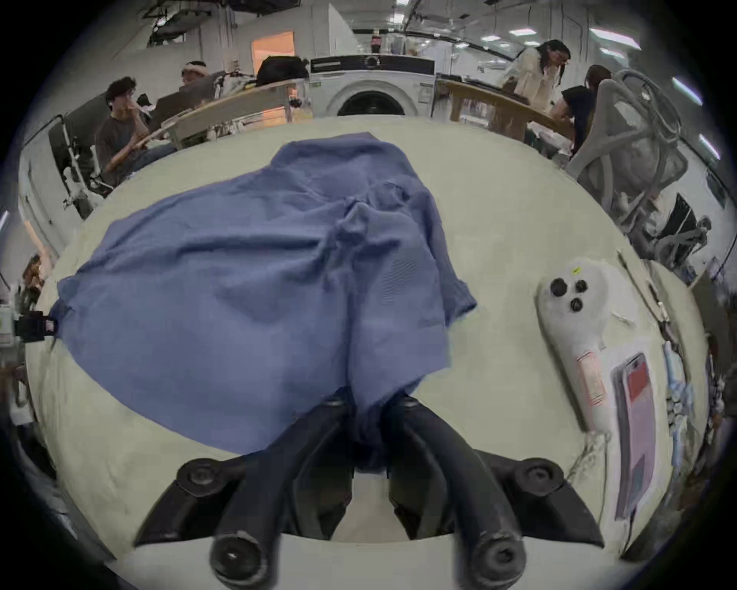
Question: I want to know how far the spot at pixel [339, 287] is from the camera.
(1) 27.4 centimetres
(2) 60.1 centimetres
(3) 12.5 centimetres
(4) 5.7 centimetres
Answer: 3

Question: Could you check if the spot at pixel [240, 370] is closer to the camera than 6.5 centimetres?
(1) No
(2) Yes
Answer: 1

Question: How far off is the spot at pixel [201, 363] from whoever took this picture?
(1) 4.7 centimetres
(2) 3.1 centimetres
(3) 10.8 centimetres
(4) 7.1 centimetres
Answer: 3

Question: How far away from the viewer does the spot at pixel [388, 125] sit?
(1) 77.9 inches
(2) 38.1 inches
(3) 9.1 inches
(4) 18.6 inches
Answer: 4

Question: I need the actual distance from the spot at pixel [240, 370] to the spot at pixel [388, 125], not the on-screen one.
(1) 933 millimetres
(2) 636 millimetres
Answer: 2

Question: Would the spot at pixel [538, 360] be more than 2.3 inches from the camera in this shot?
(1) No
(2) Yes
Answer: 2

